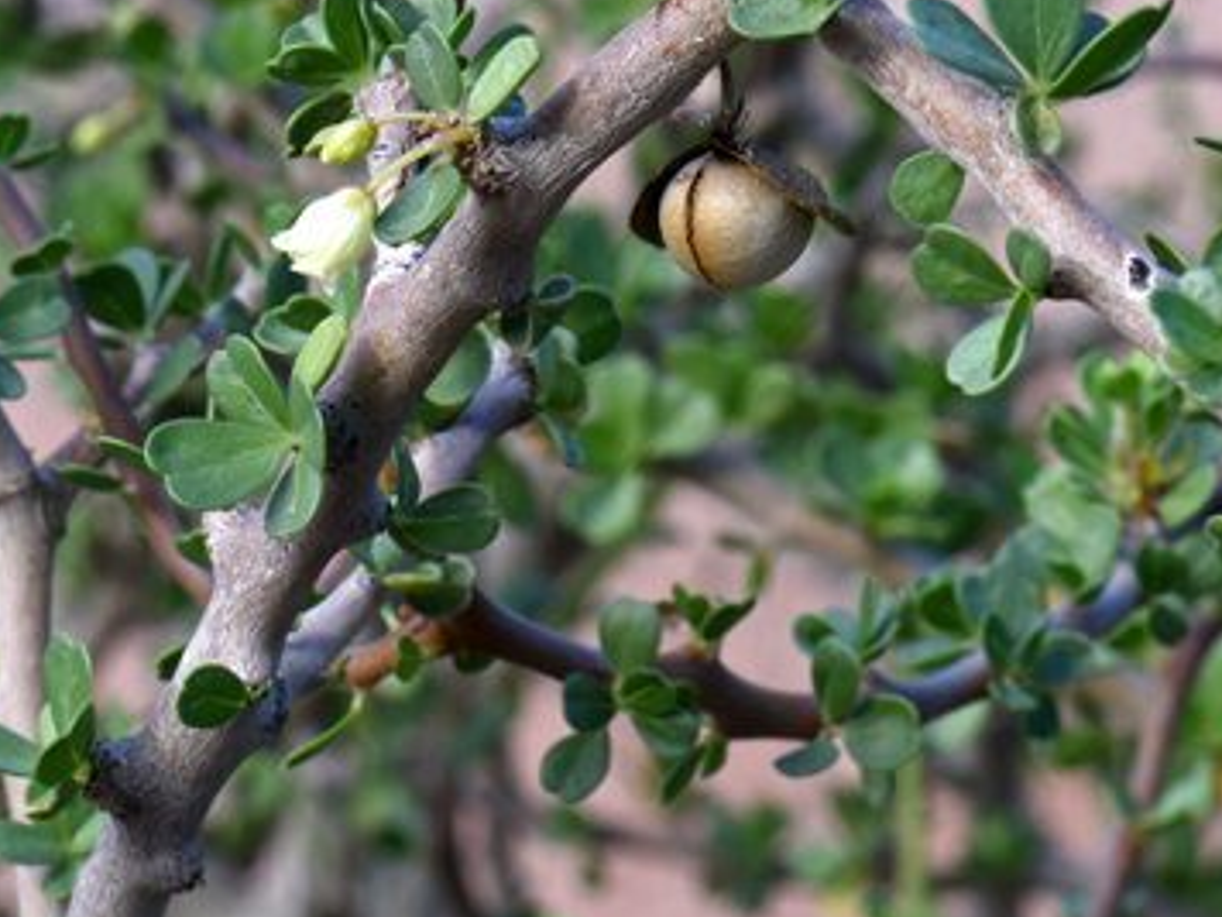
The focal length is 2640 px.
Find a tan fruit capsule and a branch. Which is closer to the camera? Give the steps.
Tan fruit capsule: at (732, 214), depth ~ 16.8 cm
Branch: at (712, 674), depth ~ 20.2 cm
Comparison: 16.8 < 20.2
Closer to the camera: tan fruit capsule
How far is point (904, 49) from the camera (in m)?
0.165
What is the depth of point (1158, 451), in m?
0.230
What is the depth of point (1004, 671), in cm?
21.1
